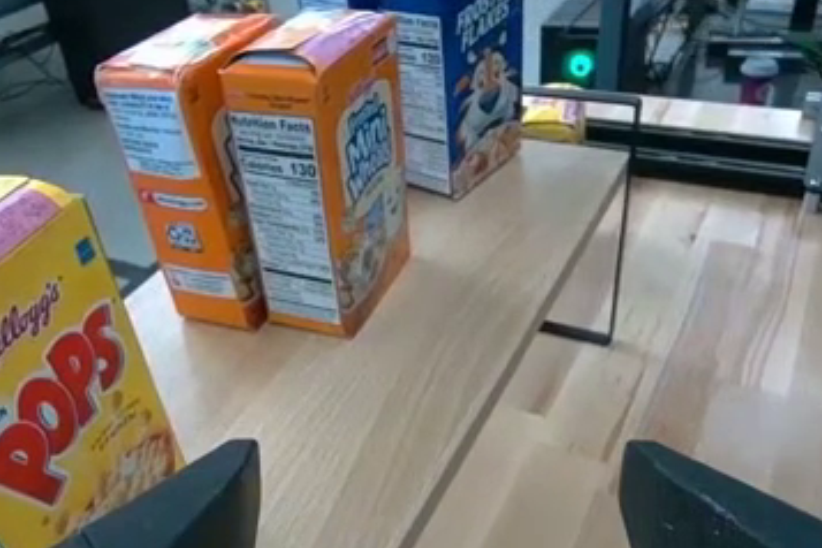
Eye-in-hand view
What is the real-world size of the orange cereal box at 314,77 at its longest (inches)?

5.1 inches

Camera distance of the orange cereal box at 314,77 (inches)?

10.1 inches

